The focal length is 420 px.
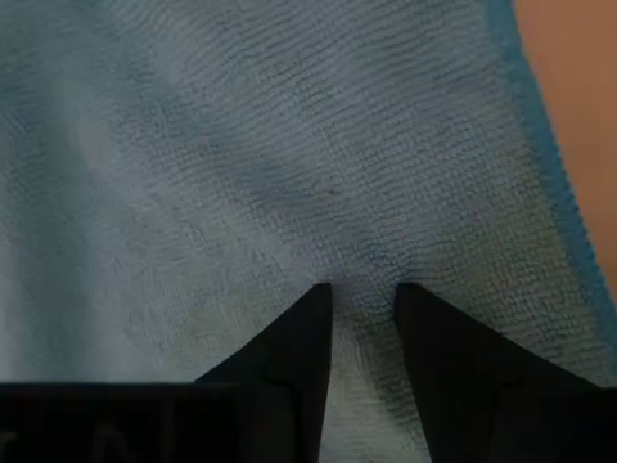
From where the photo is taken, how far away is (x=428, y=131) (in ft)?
0.29

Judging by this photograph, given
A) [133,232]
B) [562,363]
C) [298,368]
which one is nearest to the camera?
[298,368]

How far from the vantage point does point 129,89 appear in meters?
0.10

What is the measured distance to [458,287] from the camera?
94 millimetres

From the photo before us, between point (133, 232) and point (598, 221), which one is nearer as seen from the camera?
point (598, 221)

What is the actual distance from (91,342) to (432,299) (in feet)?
0.32

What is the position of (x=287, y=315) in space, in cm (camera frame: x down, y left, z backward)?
(1.7, 0.4, -8.4)

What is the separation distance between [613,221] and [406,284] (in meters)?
0.05

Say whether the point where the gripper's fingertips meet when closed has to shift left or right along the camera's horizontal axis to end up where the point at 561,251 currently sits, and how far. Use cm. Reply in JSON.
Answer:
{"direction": "right", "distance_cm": 3.7}

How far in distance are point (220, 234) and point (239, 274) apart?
11 mm

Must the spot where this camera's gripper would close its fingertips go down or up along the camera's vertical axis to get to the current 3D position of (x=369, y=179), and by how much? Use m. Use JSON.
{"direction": "up", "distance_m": 0.032}

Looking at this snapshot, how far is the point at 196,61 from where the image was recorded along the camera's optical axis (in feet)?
0.32

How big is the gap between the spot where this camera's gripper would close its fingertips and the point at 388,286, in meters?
0.01

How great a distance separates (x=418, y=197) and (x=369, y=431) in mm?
61

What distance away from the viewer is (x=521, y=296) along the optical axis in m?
0.09

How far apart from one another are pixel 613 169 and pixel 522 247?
2.4cm

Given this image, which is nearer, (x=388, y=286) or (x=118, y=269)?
(x=388, y=286)

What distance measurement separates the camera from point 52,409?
0.115 ft

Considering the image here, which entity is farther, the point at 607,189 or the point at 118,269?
the point at 118,269

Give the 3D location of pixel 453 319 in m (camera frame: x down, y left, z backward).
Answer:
(0.017, -0.029, -0.080)

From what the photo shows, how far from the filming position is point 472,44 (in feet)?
0.27

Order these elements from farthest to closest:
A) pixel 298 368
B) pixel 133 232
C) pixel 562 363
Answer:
pixel 133 232, pixel 562 363, pixel 298 368

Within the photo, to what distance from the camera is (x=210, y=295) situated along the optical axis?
110mm

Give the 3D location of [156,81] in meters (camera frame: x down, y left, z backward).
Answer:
(-0.036, 0.036, -0.102)

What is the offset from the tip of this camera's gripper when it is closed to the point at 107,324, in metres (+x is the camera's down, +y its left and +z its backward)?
(0.007, 0.075, -0.014)

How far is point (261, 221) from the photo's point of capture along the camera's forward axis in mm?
100

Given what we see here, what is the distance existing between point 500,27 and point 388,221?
46mm
